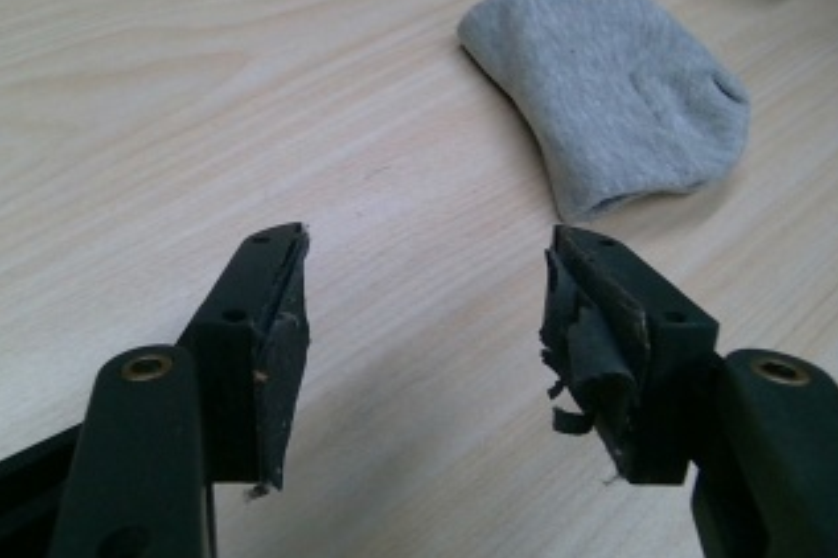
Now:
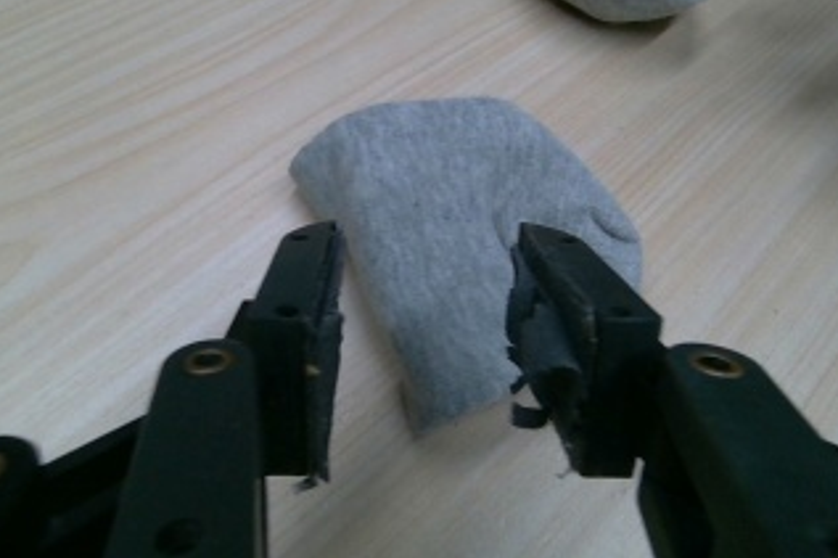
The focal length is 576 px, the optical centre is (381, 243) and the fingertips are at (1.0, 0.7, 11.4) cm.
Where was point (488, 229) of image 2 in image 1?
[626, 80]
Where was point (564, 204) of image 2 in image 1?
[690, 66]
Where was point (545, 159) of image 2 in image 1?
[672, 38]
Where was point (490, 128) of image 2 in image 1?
[628, 9]
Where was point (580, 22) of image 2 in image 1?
out of view
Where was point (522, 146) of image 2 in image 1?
[653, 26]
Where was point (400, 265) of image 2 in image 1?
[562, 90]
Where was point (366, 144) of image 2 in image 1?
[534, 1]
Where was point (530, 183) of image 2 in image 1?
[658, 54]
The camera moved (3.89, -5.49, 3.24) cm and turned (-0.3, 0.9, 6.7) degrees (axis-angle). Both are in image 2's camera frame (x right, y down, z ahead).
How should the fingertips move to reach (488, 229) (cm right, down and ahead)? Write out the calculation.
Match in image 1: (626, 80)
Lens distortion: small
Without the rotation = (626, 80) rotated by (0.3, -0.9, -6.7) degrees = (595, 51)
Parallax in y = 51 − 229 = -178 px
Pixels from centre = 51 − 243 = -192 px
Depth = (focal length × move down − pixels from centre × move ahead) / parallax = (576 × (-5.49) − (-192) × 3.24) / (-178) = (-3162.24 − (-622.08)) / (-178) = -2540.16 / (-178) = 14.3 cm
Right of the camera = (x − centre x) × depth / focal length = (488 − 381) × 14.3 / 576 = 2.7 cm
Down from the camera = (y − centre y) × depth / focal length = (229 − 243) × 14.3 / 576 = -0.3 cm
From the fingertips = (right, down, depth) − fingertips = (2.7, -0.3, 14.3) − (1.0, 0.7, 11.4) = (1.7, -1.0, 2.9) cm
Between the fingers? no
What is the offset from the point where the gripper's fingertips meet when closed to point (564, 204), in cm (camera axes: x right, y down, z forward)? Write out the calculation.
Match in image 1: (690, 66)
Lens distortion: small
Without the rotation = (690, 66) rotated by (0.3, -0.9, -6.7) degrees = (656, 30)
Parallax in y = 30 − 204 = -174 px
Pixels from centre = 30 − 243 = -213 px
Depth = (focal length × move down − pixels from centre × move ahead) / parallax = (576 × (-5.49) − (-213) × 3.24) / (-174) = (-3162.24 − (-690.12)) / (-174) = -2472.12 / (-174) = 14.2 cm
Right of the camera = (x − centre x) × depth / focal length = (564 − 381) × 14.2 / 576 = 4.5 cm
Down from the camera = (y − centre y) × depth / focal length = (204 − 243) × 14.2 / 576 = -1.0 cm
From the fingertips = (right, down, depth) − fingertips = (4.5, -1.0, 14.2) − (1.0, 0.7, 11.4) = (3.5, -1.7, 2.8) cm
Between the fingers? no
